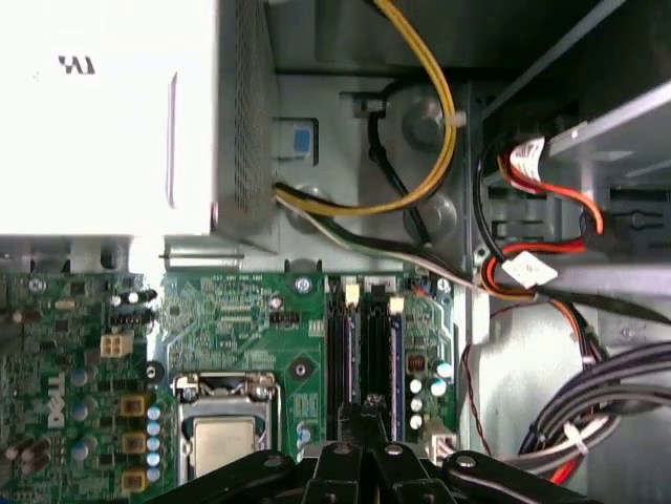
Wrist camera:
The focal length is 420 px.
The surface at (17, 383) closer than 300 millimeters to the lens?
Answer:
Yes
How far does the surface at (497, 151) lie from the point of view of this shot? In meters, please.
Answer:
Around 0.189 meters.
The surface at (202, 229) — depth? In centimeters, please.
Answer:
7.2 centimeters, roughly.
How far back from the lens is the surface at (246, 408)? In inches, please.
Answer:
Somewhere near 8.1 inches.
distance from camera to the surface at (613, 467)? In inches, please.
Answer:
It's about 9.5 inches away.
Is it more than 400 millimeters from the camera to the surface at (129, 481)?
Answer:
No
